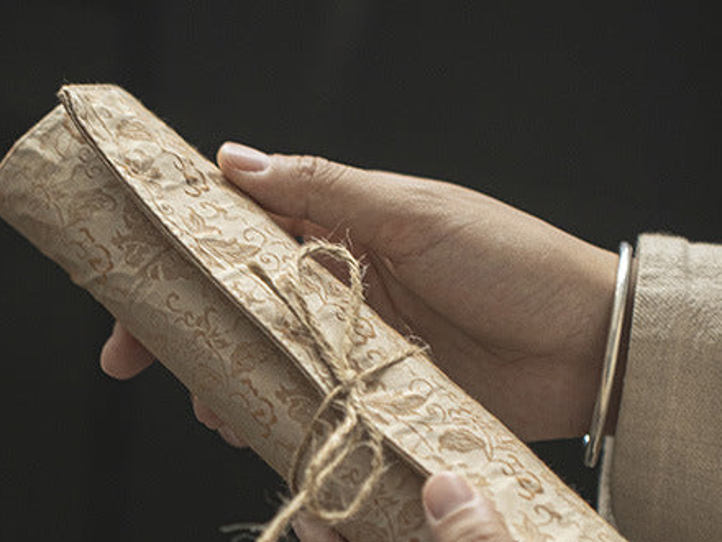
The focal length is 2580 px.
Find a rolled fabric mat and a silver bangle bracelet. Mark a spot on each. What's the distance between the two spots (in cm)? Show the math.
Rolled fabric mat: at (329, 383), depth: about 71.1 cm
Silver bangle bracelet: at (611, 353), depth: about 76.6 cm
Offset across the image: about 8.5 cm
Depth offset = 76.6 - 71.1 = 5.5 cm
Distance = sqrt(offset across the image^2 + depth offset^2) = sqrt(8.5^2 + 5.5^2) = 10.1 cm
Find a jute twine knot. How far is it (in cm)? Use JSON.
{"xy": [335, 398], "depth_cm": 71.0}
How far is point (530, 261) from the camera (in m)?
0.790
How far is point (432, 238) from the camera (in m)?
0.797
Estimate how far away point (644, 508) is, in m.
0.770
